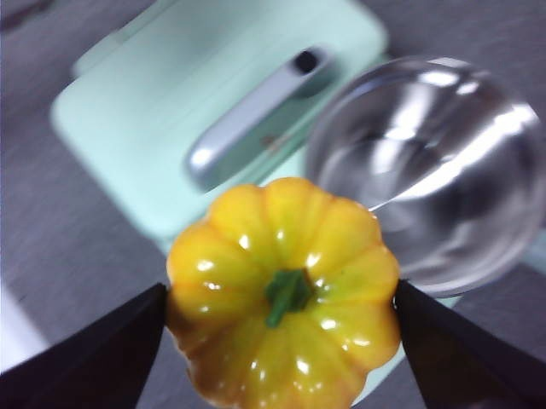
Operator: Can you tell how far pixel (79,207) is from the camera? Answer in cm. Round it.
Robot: It's about 39 centimeters away.
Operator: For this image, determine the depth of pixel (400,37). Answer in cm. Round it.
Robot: 42 centimeters or so.
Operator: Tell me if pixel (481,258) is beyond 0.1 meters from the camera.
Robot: Yes.
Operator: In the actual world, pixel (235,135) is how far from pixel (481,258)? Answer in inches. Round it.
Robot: They're about 7 inches apart.
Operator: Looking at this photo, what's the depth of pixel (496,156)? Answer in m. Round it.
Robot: Maybe 0.26 meters.
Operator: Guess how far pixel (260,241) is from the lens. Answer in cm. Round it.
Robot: It's about 11 centimeters away.
